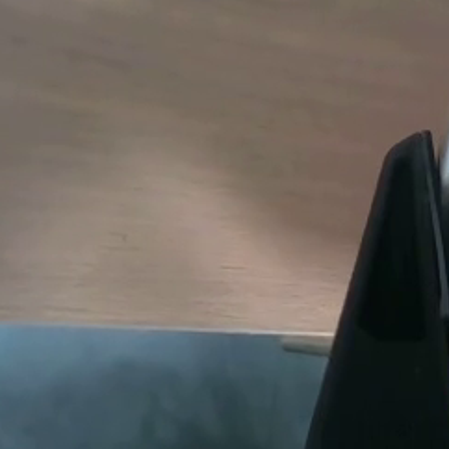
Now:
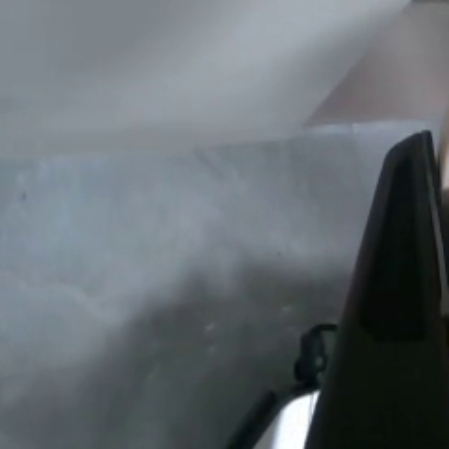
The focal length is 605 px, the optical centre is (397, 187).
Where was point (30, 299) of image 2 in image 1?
out of view
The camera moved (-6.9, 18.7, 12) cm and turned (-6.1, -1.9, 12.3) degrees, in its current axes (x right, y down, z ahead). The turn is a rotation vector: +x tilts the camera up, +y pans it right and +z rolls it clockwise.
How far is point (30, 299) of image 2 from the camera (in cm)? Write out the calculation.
Same point in image 1: out of view, so can't triangulate
Depth by eye ≈ 67.5 cm
